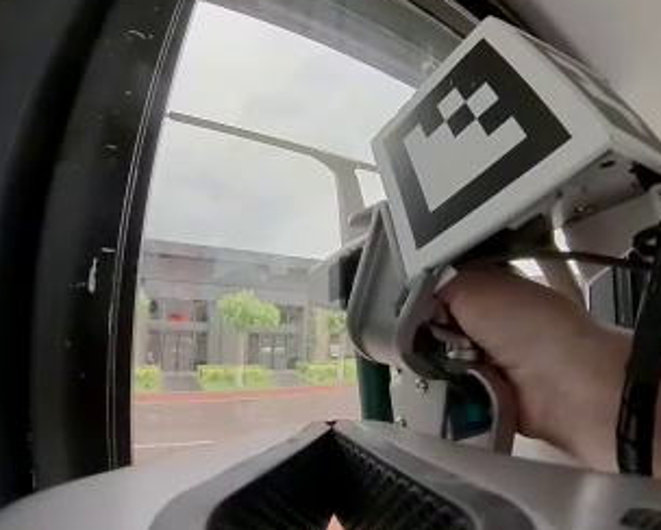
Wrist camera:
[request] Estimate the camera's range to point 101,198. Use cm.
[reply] around 11.8 cm
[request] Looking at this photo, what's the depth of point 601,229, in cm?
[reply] around 11.9 cm
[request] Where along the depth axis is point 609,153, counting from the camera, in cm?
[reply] around 6.8 cm
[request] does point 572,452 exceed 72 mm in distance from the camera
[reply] yes
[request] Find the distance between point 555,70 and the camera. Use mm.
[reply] around 79 mm
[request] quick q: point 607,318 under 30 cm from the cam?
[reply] no
